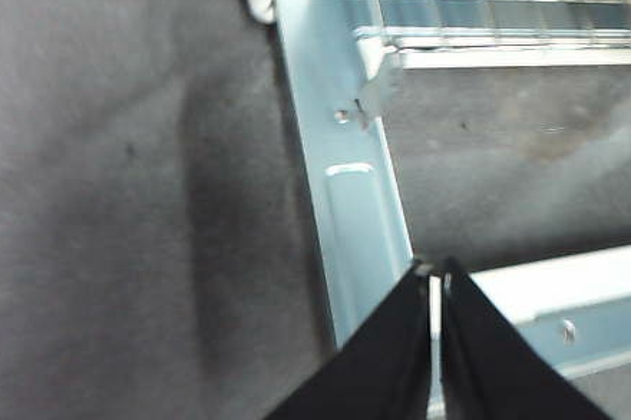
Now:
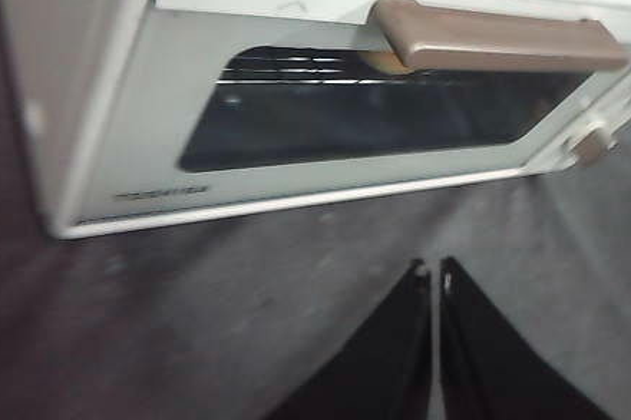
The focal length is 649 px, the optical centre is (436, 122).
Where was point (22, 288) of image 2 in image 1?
[225, 70]
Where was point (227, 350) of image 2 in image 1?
[421, 163]
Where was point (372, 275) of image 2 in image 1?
[575, 115]
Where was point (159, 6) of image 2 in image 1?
out of view
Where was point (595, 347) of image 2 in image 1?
out of view
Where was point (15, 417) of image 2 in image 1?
[215, 191]
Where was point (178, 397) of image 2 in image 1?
hidden
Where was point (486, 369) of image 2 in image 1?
on the gripper
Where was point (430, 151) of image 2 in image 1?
out of view
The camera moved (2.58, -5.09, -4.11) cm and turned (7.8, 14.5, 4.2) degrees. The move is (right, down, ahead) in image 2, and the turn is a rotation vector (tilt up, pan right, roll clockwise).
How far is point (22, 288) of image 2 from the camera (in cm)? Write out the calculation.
Same point in image 1: (225, 70)
Lens distortion: small
Corrected for the turn = (225, 70) rotated by (-7.8, -14.5, -4.2) degrees = (22, 182)
Shift in y = 182 − 288 = -106 px
Pixels from centre = 182 − 122 = 60 px
Depth = (focal length × move down − pixels from centre × move ahead) / shift = (649 × (-5.09) − 60 × (-4.11)) / (-106) = (-3303.41 − (-246.6)) / (-106) = -3056.81 / (-106) = 28.8 cm
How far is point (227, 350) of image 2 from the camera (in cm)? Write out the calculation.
Same point in image 1: (421, 163)
Lens distortion: small
Corrected for the turn = (421, 163) rotated by (-7.8, -14.5, -4.2) degrees = (257, 264)
Shift in y = 264 − 350 = -86 px
Pixels from centre = 264 − 122 = 142 px
Depth = (focal length × move down − pixels from centre × move ahead) / shift = (649 × (-5.09) − 142 × (-4.11)) / (-86) = (-3303.41 − (-583.62)) / (-86) = -2719.79 / (-86) = 31.6 cm
